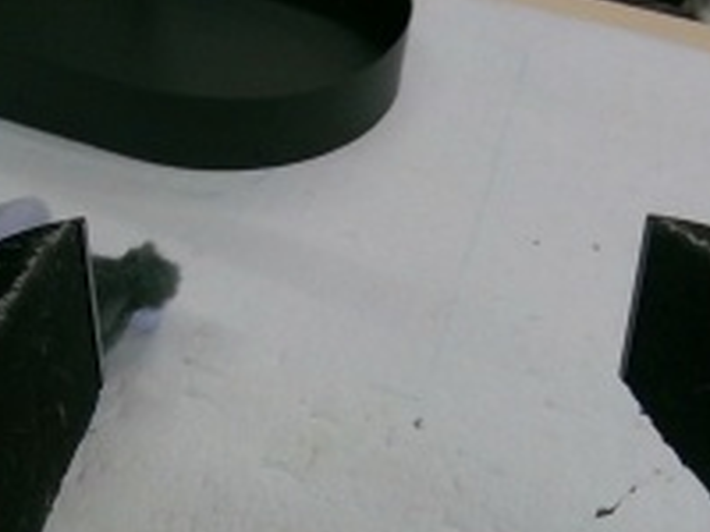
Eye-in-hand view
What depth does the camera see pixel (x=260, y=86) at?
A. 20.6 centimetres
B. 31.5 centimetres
B
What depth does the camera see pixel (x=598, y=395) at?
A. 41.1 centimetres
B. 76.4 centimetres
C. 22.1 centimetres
C
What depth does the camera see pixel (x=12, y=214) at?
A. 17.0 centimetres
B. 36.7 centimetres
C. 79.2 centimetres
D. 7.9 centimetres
A
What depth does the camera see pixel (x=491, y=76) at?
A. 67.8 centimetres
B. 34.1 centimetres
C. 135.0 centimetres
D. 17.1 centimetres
B
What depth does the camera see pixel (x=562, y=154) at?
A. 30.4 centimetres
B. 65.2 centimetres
A
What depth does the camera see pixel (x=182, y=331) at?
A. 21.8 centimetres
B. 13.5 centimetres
A
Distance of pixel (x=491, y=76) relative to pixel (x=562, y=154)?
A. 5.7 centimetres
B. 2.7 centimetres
A
